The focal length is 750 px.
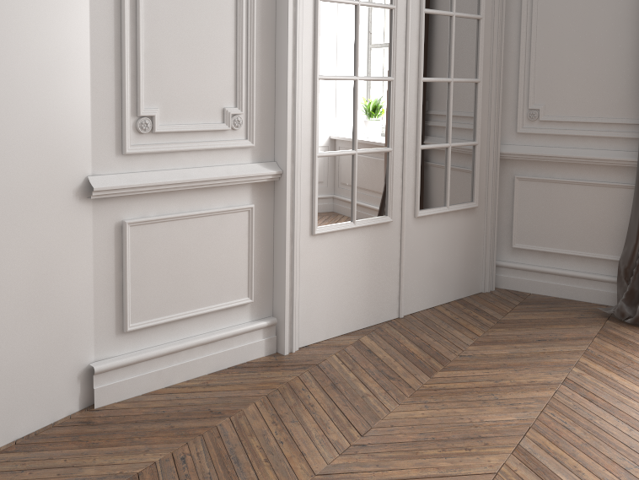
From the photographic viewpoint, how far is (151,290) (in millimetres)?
2790

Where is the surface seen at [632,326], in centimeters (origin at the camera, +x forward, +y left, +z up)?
(370, -150, -41)

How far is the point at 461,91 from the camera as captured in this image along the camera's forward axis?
384 cm

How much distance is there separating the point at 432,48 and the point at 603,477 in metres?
2.11

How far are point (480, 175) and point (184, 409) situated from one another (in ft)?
7.04

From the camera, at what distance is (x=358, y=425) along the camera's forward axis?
2602 millimetres

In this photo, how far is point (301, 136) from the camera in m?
3.10

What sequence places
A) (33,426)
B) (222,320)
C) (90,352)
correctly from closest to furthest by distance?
(33,426) < (90,352) < (222,320)

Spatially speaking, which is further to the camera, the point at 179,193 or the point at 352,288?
the point at 352,288

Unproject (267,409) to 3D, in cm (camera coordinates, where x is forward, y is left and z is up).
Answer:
(271, 18, -59)

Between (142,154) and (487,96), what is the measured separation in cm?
210

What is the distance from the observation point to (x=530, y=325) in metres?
3.69

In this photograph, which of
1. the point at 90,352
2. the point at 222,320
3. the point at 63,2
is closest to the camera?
the point at 63,2

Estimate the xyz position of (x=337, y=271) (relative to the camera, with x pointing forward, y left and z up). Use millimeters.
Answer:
(3404, -81, -137)

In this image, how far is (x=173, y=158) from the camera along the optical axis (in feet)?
9.07

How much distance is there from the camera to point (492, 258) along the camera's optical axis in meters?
4.23

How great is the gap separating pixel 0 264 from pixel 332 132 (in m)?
1.51

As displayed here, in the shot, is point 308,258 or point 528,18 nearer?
point 308,258

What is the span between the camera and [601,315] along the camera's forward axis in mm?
3875

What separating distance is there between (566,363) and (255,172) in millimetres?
1515

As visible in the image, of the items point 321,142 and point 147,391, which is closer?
point 147,391

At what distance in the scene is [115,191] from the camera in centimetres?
257

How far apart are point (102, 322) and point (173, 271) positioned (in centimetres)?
32
